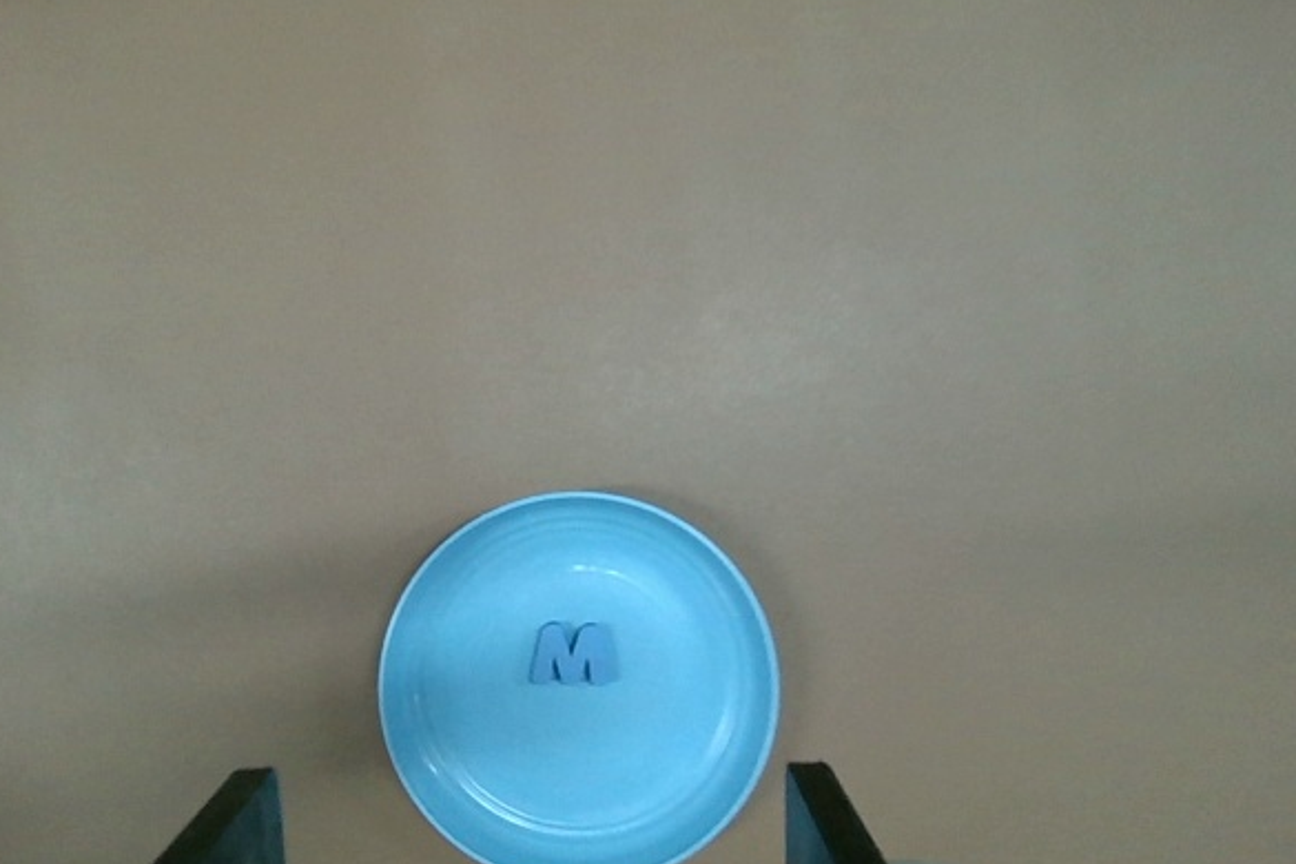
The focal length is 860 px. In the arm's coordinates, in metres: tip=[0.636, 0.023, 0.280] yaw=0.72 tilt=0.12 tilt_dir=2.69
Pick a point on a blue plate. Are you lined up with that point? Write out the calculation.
Blue plate: at (579, 692)
Where the gripper would land: (591, 578)
Offset right in the picture: about -0.006 m
Offset up in the picture: about -0.059 m
Picture right, in the arm's axes = (cos(yaw), sin(yaw)) = (cos(0.72), sin(0.72)) = (0.752, 0.659)
Picture up, in the arm's axes = (-sin(yaw), cos(yaw)) = (-0.659, 0.752)
Move = offset right * picture right + offset up * picture up = -0.006 * (0.752, 0.659) + (-0.059) * (-0.659, 0.752) = (0.034, -0.048) m
Goal = tip + move = (0.636, 0.023) + (0.034, -0.048) = (0.670, -0.025) m
Length of the move = sqrt(0.034^2 + (-0.048)^2) = 0.059 m
Lined up (within 0.02 m)? 0.059 >= 0.02, so no
